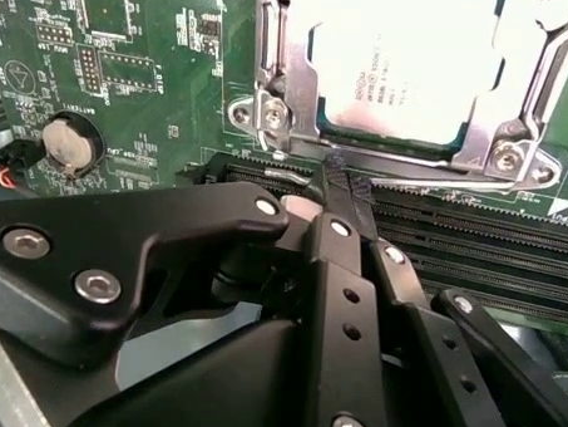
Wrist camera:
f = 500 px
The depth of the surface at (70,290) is 7 cm.
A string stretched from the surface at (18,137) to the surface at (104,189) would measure 4 cm.
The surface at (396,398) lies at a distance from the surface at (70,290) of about 5 cm.
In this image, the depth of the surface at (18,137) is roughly 20 cm.
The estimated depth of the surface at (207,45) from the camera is 15 cm.
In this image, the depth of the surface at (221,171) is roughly 17 cm.
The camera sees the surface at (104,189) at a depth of 20 cm.
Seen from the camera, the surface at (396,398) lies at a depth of 8 cm.
